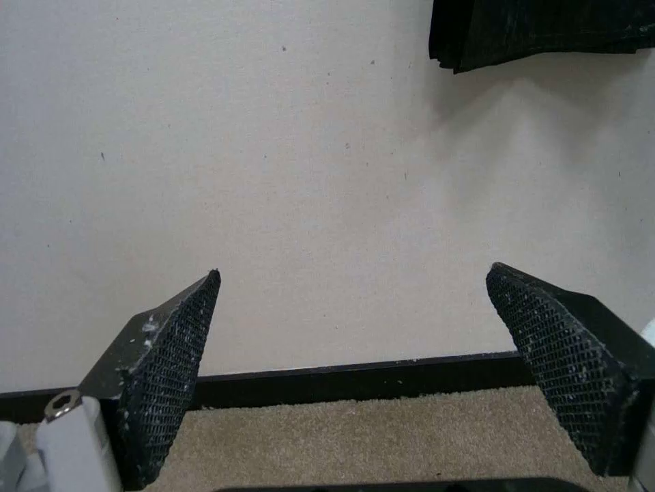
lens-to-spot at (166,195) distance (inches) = 18
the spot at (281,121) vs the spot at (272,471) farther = spot at (272,471)
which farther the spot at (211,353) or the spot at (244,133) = spot at (211,353)
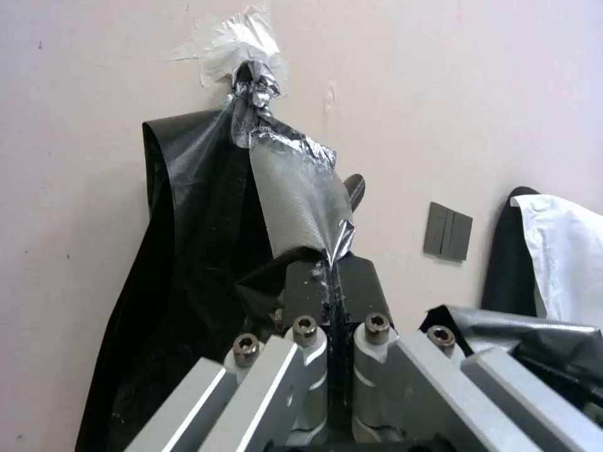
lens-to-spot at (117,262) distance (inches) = 16
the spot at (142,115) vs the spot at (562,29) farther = spot at (562,29)
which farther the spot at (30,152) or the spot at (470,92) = spot at (470,92)
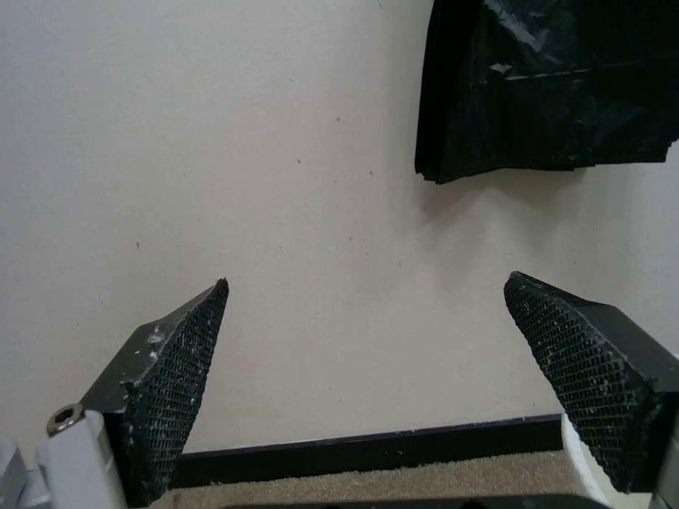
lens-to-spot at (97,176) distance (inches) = 20
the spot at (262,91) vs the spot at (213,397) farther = spot at (213,397)
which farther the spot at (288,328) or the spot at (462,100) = spot at (288,328)
